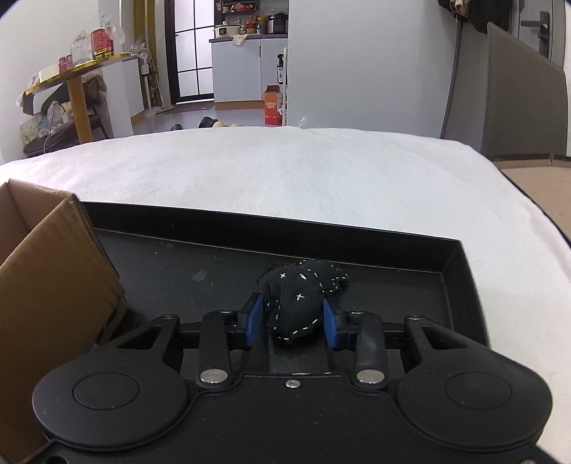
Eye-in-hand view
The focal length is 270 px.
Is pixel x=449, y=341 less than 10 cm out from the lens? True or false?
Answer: true
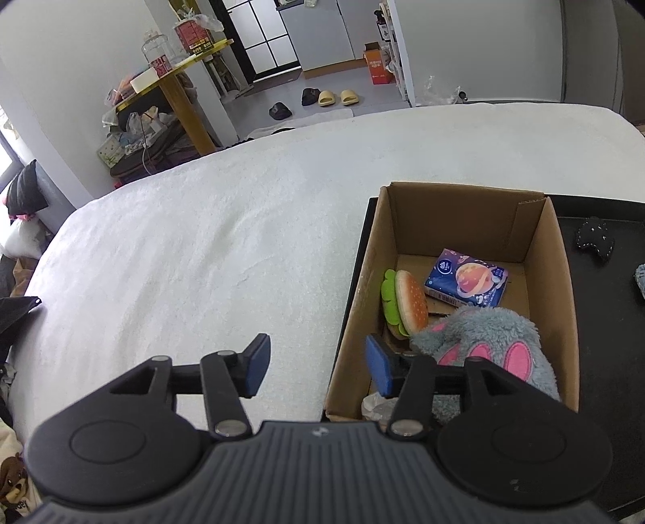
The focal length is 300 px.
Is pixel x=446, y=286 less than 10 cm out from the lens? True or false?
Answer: false
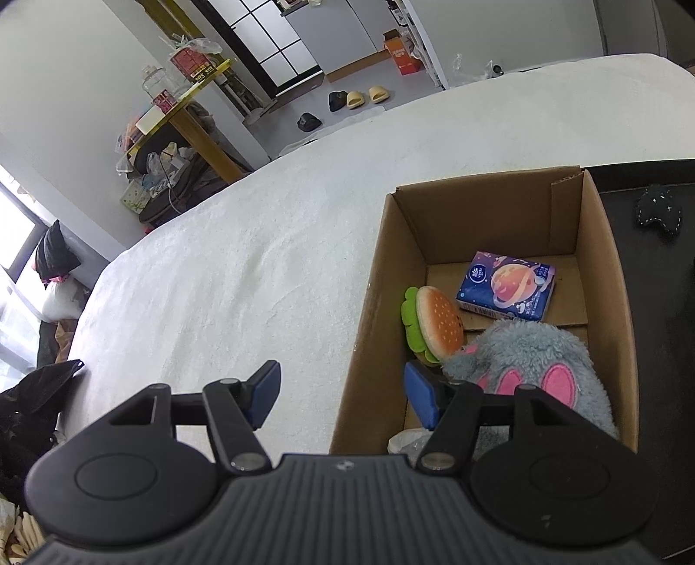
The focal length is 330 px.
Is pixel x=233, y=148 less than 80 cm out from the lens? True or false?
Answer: false
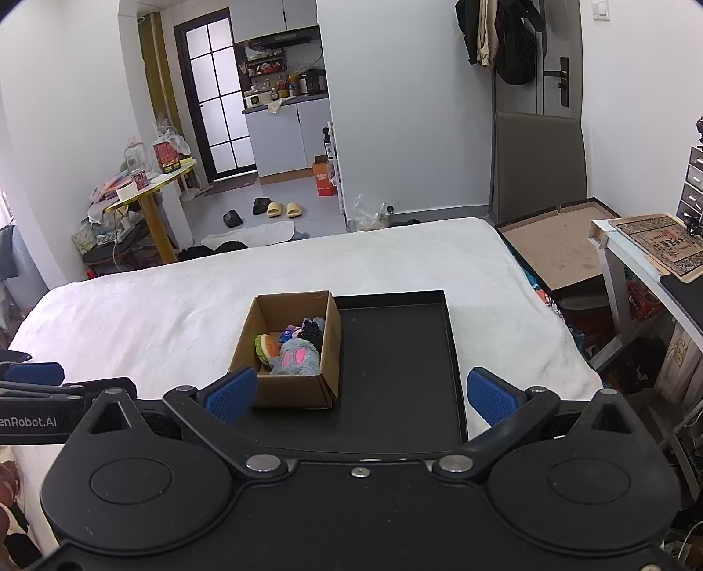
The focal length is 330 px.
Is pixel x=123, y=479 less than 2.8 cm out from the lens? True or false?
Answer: false
